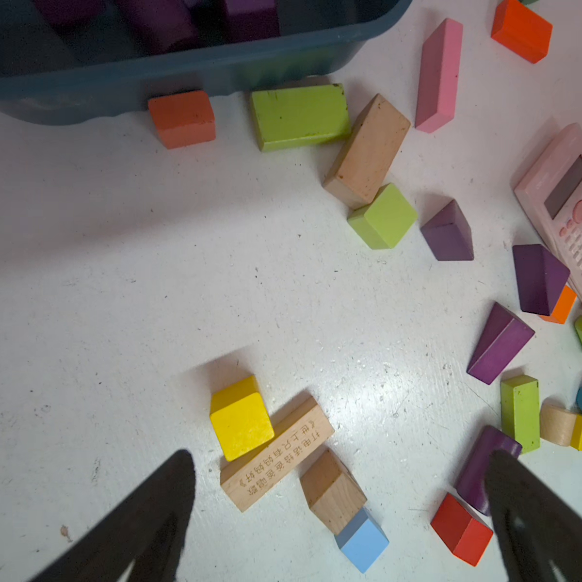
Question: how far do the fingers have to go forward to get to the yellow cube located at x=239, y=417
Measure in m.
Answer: 0.071 metres

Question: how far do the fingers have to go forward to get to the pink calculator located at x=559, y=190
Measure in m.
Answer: 0.220 metres

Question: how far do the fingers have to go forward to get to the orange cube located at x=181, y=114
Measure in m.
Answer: 0.123 metres

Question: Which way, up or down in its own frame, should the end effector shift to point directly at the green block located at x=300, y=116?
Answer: up

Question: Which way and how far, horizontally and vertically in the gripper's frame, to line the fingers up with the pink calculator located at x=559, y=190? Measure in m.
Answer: right 0.188 metres, up 0.031 metres

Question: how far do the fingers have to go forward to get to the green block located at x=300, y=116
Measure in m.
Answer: 0.160 metres

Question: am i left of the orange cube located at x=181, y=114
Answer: nope

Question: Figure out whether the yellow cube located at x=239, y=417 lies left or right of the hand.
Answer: left

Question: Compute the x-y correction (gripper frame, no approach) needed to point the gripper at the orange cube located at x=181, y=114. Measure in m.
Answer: left 0.081 metres, up 0.086 metres

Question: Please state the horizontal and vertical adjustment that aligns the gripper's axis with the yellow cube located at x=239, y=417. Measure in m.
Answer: left 0.057 metres, down 0.057 metres

